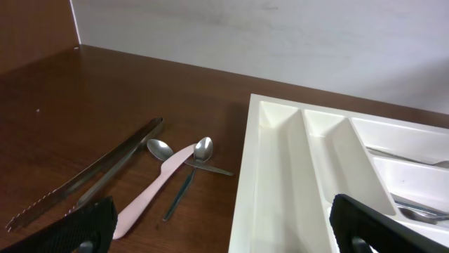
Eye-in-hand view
Suppose the image is a map with north at the bottom. Is the spoon at (203, 150) north of the pink knife at (128, 215)?
no

Suppose a calibration error shifted a marker from the pink knife at (128, 215) to the spoon at (203, 150). In which direction is the shift, left or right?
right

If the photo were cut along a vertical line running between the pink knife at (128, 215) and the spoon at (203, 150), which piece would hold the spoon at (203, 150), the right or left one?
right

If a scanner read this picture from top to bottom, which of the pink knife at (128, 215) or the spoon at (203, 150) would get scanned last?
the pink knife

